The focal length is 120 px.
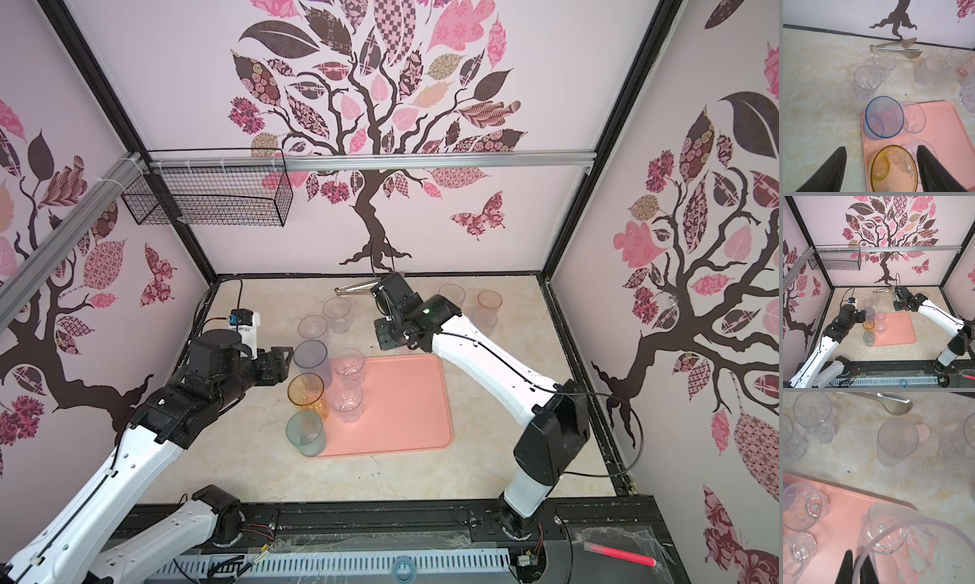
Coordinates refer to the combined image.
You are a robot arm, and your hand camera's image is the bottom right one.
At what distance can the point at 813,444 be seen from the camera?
0.32 metres

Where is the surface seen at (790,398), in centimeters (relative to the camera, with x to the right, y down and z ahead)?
(-26.1, -25.0, 32.4)

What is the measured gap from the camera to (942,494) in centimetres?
34.5

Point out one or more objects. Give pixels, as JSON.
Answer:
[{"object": "clear glass", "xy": [905, 543]}]

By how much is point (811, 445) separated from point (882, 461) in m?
0.20

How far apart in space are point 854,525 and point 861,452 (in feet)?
0.59

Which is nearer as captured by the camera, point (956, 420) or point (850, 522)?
point (850, 522)

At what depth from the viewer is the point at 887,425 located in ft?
0.81

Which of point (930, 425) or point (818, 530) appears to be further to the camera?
point (930, 425)

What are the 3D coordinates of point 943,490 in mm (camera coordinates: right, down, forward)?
(157, 6, 347)

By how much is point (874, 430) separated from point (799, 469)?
22.8cm

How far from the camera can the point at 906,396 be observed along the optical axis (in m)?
0.37

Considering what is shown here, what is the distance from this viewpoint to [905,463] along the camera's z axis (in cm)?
34.3

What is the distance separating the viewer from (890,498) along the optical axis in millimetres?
325

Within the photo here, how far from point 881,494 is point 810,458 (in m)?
0.21

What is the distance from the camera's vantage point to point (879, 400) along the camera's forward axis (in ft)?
1.16

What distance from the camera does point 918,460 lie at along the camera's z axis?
0.35 metres

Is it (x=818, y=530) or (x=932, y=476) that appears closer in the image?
(x=818, y=530)
